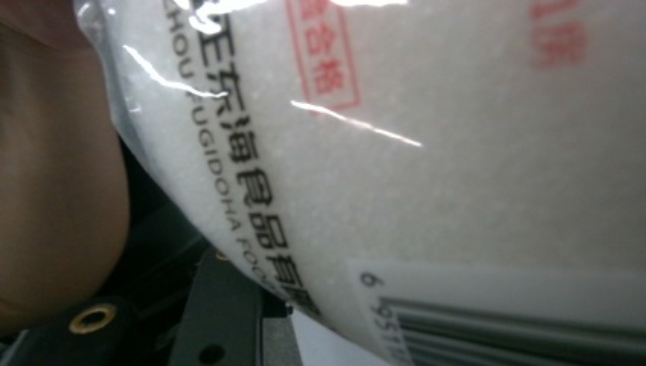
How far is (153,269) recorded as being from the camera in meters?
0.26

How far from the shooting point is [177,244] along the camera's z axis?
0.27 meters

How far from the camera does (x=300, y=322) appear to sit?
0.873 ft
